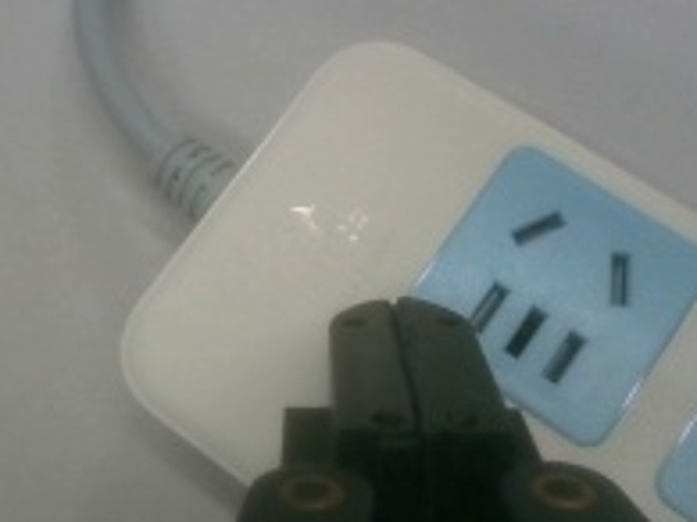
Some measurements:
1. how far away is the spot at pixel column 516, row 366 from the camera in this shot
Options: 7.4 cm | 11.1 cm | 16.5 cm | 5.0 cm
11.1 cm
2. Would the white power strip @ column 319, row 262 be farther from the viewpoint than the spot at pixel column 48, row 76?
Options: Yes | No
No
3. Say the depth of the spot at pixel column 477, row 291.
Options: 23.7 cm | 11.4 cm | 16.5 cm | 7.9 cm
11.4 cm
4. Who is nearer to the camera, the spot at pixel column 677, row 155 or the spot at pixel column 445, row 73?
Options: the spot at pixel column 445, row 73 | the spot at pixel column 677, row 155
the spot at pixel column 445, row 73
